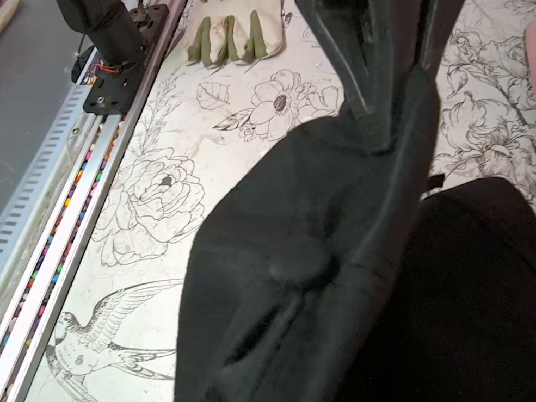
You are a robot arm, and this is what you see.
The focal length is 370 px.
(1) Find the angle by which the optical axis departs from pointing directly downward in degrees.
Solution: around 33 deg
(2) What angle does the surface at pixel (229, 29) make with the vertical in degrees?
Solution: around 84 deg
